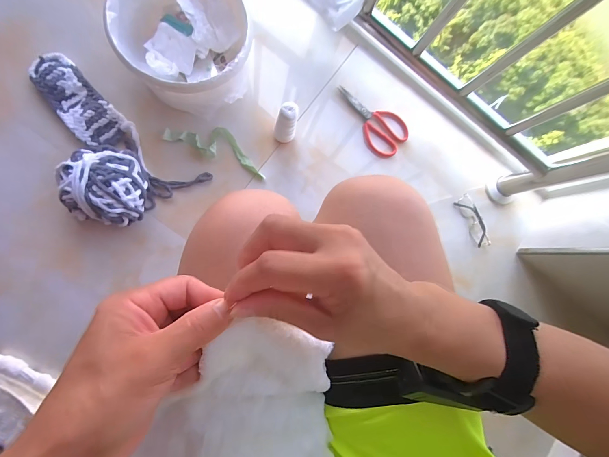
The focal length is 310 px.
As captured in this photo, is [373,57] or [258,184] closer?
[258,184]

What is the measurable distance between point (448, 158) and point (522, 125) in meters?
0.220

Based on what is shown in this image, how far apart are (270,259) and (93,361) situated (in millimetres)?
101

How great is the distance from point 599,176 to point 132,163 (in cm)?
90.4

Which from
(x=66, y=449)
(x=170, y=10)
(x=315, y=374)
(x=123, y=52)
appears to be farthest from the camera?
(x=170, y=10)

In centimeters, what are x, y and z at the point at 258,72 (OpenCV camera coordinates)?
(-14.4, -48.9, 98.3)

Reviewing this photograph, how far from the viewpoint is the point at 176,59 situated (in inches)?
23.05

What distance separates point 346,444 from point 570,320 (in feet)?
2.850

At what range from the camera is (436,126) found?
2.486 feet

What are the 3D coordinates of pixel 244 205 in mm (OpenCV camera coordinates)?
(-50, -19, 263)

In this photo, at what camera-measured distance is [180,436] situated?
237 mm

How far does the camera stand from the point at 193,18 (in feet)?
1.837

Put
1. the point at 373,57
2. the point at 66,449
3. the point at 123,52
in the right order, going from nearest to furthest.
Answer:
the point at 66,449 → the point at 123,52 → the point at 373,57

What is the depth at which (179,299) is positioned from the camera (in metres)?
0.195

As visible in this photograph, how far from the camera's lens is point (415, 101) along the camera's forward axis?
2.426 feet

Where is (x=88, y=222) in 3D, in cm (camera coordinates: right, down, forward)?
(-41.9, -1.1, 61.0)

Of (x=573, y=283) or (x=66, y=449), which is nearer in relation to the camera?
(x=66, y=449)

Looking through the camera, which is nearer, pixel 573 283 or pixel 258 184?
pixel 258 184

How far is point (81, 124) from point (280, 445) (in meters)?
0.643

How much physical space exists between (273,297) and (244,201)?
10.9cm

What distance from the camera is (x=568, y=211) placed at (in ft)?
2.336

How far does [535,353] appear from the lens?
0.635ft

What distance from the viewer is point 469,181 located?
769 mm
